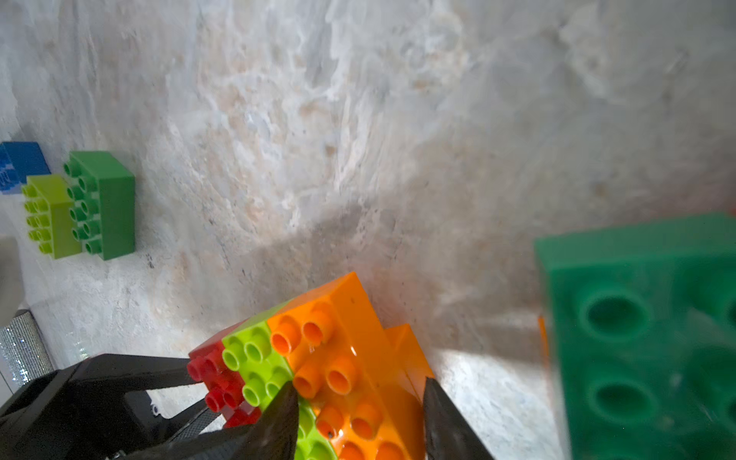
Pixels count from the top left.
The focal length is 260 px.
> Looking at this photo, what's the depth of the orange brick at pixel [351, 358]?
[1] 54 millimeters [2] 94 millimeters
[2]
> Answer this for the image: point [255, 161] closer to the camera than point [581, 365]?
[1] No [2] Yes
[1]
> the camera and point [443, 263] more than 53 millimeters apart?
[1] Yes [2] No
[1]
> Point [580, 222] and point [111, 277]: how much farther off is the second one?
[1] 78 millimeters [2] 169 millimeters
[2]
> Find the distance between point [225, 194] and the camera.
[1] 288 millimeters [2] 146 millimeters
[2]
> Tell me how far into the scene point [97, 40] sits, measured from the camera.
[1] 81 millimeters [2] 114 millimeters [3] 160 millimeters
[3]
